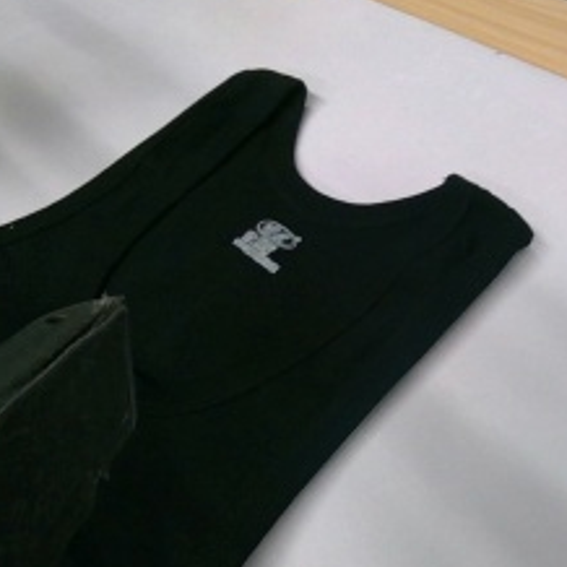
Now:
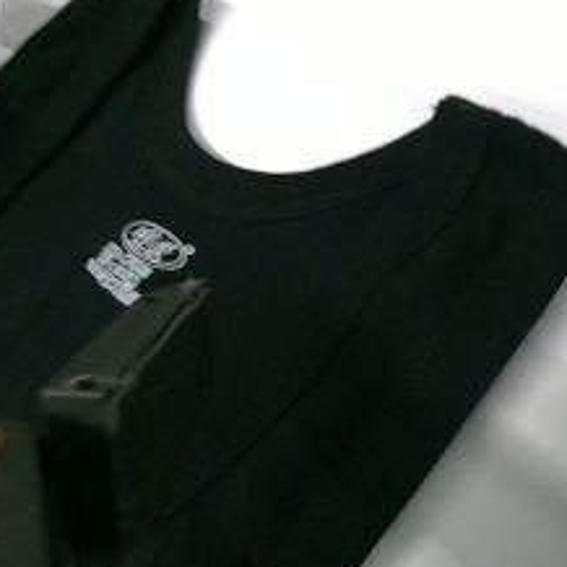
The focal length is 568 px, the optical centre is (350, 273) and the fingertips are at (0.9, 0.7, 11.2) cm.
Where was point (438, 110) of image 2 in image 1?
[446, 180]
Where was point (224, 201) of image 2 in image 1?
[320, 214]
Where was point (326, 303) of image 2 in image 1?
[377, 273]
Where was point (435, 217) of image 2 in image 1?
[439, 236]
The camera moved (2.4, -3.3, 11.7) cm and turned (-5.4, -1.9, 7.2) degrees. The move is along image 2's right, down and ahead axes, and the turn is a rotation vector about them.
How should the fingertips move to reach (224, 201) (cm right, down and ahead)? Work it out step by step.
In image 1: (320, 214)
Lens distortion: small
Without the rotation = (320, 214) rotated by (5.4, 1.9, -7.2) degrees = (328, 163)
Shift in x = 328 - 224 = 104 px
Pixels from centre = 328 - 350 = -22 px
Depth = (focal length · move right - pixels from centre · move ahead) / shift = (568 · 2.4 - (-22) · 11.7) / 104 = (1363.2 - (-257.4)) / 104 = 1620.6 / 104 = 15.6 cm
Right of the camera = (x - centre x) · depth / focal length = (224 - 350) · 15.6 / 568 = -3.5 cm
Down from the camera = (y - centre y) · depth / focal length = (201 - 273) · 15.6 / 568 = -2.0 cm
From the fingertips = (right, down, depth) - fingertips = (-3.5, -2.0, 15.6) - (0.9, 0.7, 11.2) = (-4.4, -2.7, 4.4) cm
Would closing now pinch that exact spot? no
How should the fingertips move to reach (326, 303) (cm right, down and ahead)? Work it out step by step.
In image 1: (377, 273)
Lens distortion: small
Without the rotation = (377, 273) rotated by (5.4, 1.9, -7.2) degrees = (392, 215)
Shift in y = 215 - 303 = -88 px
Pixels from centre = 215 - 273 = -58 px
Depth = (focal length · move down - pixels from centre · move ahead) / shift = (568 · (-3.3) - (-58) · 11.7) / (-88) = (-1874.4 - (-678.6)) / (-88) = -1195.8 / (-88) = 13.6 cm
Right of the camera = (x - centre x) · depth / focal length = (326 - 350) · 13.6 / 568 = -0.6 cm
Down from the camera = (y - centre y) · depth / focal length = (303 - 273) · 13.6 / 568 = 0.7 cm
From the fingertips = (right, down, depth) - fingertips = (-0.6, 0.7, 13.6) - (0.9, 0.7, 11.2) = (-1.5, 0.0, 2.4) cm
Would closing now pinch that exact spot? no
